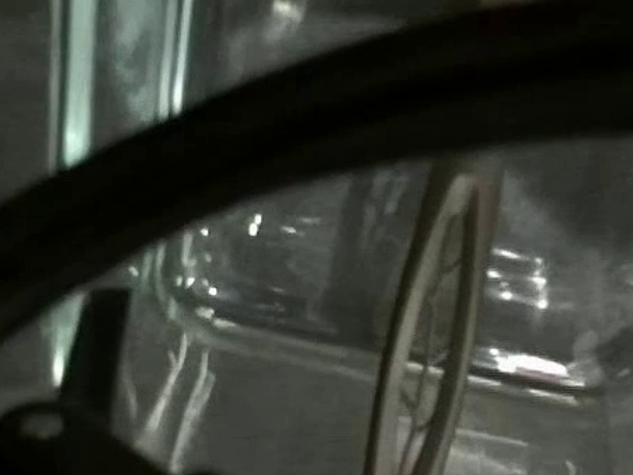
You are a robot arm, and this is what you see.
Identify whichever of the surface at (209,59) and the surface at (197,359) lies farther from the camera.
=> The surface at (197,359).
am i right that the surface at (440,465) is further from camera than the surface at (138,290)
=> No.
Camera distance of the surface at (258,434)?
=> 9.9 inches.
